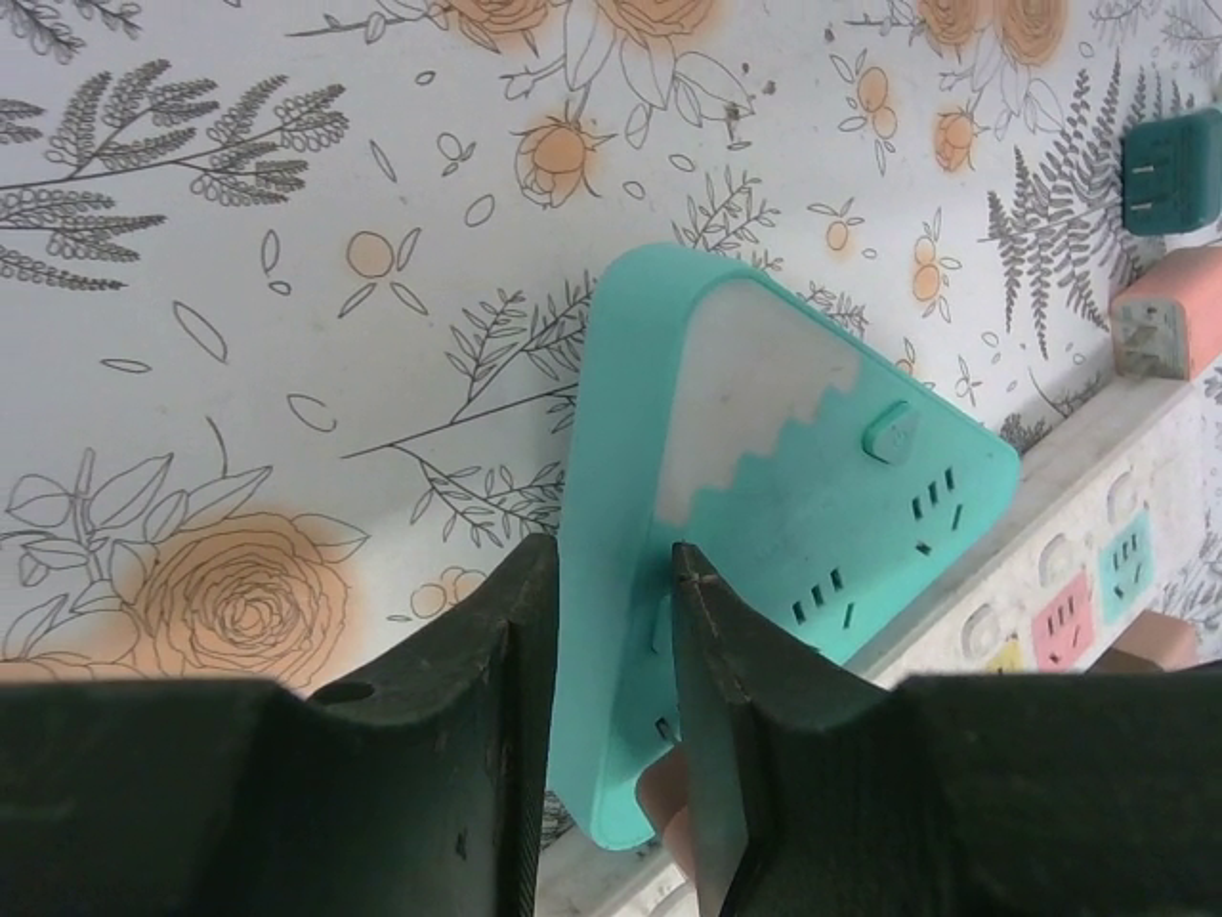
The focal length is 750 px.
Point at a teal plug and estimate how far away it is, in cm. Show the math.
Pixel: (1173, 157)
Edge pixels: (1172, 119), (1172, 234)
Span in pixels = 234 - 119 = 115 px
Real span ≈ 4.0 cm
Distance from the camera = focal length · real span / span in pixels = 750 · 4.0 / 115 = 26.1 cm
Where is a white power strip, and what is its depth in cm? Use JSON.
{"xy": [1121, 463], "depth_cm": 26.1}
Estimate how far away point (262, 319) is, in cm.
14.3
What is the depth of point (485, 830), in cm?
7.2
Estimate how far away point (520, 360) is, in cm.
17.2
